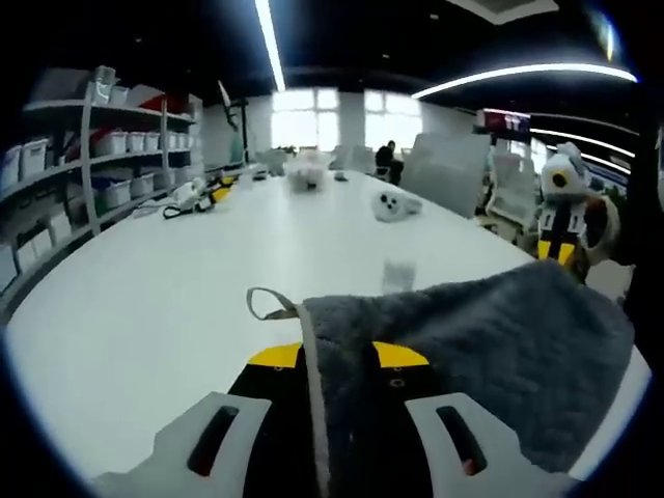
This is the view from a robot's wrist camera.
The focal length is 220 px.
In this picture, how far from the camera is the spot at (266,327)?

Looking through the camera, the spot at (266,327) is about 16.9 cm away.

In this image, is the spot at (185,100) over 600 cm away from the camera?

No.

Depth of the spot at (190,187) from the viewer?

The image puts the spot at (190,187) at a depth of 54.4 cm.

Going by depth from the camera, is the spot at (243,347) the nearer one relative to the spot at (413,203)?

Yes.

